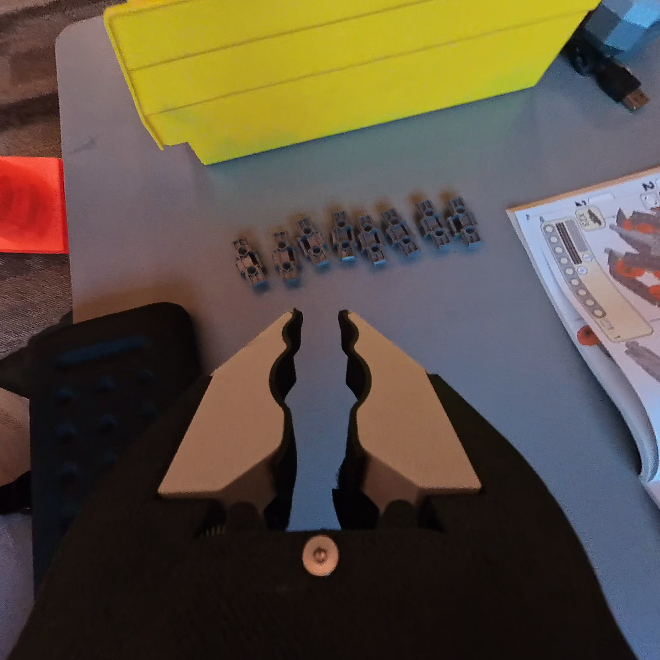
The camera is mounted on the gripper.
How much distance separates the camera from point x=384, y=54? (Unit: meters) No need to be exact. Roughly 0.19 metres
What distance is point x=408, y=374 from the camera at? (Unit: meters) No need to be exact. Roughly 0.09 metres
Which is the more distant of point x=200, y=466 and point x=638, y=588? Point x=638, y=588
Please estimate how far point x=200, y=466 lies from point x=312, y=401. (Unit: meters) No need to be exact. Roughly 0.13 metres
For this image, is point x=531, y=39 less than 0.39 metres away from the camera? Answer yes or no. Yes
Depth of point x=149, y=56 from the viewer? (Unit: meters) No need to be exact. Roughly 0.16 metres
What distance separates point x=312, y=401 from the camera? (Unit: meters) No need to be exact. Roughly 0.19 metres
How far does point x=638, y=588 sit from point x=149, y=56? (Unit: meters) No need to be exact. Roughly 0.37 metres
